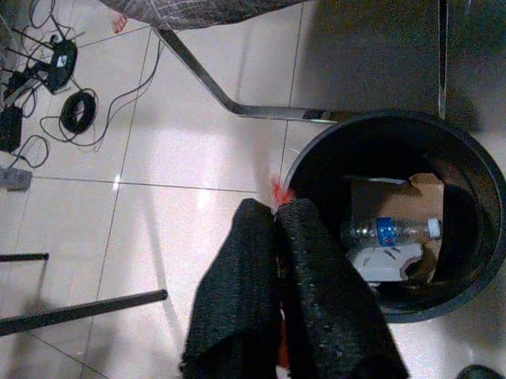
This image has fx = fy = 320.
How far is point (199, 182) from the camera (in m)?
0.819
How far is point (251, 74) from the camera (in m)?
0.793
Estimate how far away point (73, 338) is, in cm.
98.2
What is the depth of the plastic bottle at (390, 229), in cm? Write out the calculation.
Actual size ≈ 4.7 cm
Endpoints: (390, 217), (391, 246)
Size in pixels = sqrt((391 - 390)^2 + (246 - 217)^2) = 29 px
Depth = focal length * actual size / size in pixels = 320 * 4.7 / 29 = 51.9 cm
